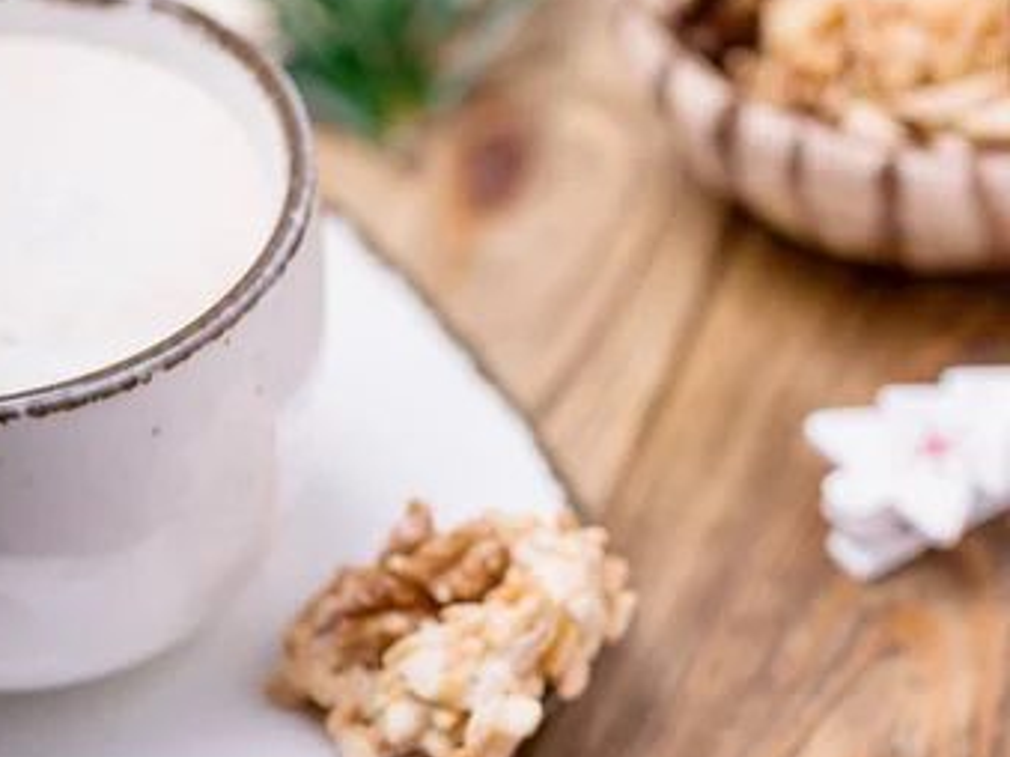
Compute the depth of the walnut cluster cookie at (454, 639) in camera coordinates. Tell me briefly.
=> That's 52.6 cm.
